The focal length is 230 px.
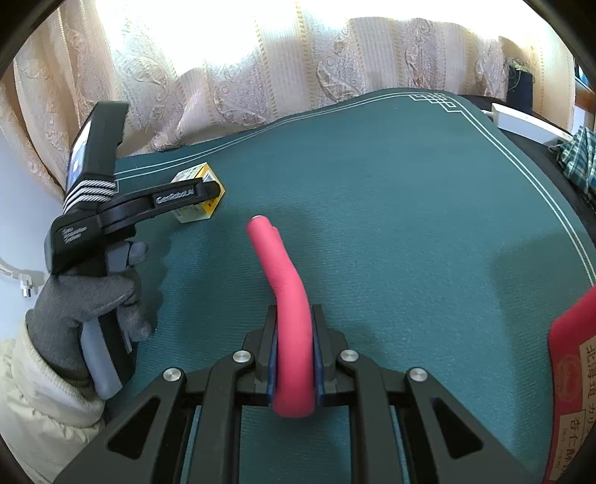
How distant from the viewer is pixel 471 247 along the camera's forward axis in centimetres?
12.0

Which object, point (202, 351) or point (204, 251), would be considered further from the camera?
point (204, 251)

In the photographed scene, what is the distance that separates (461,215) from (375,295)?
0.313 feet

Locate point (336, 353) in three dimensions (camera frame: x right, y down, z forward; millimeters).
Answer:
(16, 38, 81)

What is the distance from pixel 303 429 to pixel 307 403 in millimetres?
36

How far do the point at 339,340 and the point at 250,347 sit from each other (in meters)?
0.037

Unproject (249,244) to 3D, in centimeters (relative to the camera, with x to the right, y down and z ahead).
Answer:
(-3.6, -0.8, 18.6)

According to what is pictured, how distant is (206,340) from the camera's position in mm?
143

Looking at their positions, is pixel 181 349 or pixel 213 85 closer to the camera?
pixel 181 349

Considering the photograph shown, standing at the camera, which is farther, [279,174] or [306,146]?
[306,146]

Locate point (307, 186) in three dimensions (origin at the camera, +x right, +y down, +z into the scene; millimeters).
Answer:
(13, -63, 208)

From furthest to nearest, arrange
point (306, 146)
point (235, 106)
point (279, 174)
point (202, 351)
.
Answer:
1. point (235, 106)
2. point (306, 146)
3. point (279, 174)
4. point (202, 351)

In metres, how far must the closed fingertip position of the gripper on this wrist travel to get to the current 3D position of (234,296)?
0.053

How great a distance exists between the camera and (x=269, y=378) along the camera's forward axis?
0.229ft

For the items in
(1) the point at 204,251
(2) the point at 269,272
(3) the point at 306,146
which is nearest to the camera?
(2) the point at 269,272

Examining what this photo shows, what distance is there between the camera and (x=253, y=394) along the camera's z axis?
6.4cm

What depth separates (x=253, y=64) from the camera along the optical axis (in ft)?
0.804

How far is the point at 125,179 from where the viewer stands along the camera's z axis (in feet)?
1.235

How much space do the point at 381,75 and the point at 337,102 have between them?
0.329 ft

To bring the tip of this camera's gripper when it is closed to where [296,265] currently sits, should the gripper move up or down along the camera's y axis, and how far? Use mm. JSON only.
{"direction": "up", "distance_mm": 29}

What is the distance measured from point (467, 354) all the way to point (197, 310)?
183 millimetres

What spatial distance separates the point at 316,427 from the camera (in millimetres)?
92

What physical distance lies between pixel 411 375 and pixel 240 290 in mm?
126

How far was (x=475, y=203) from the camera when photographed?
0.137 metres

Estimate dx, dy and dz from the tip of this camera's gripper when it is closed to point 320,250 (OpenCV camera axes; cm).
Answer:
(1.8, -3.9, 3.0)

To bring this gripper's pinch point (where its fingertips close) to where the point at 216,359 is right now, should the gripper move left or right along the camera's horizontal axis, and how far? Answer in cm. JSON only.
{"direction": "left", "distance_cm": 5.1}

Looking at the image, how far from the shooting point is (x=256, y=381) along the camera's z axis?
69mm
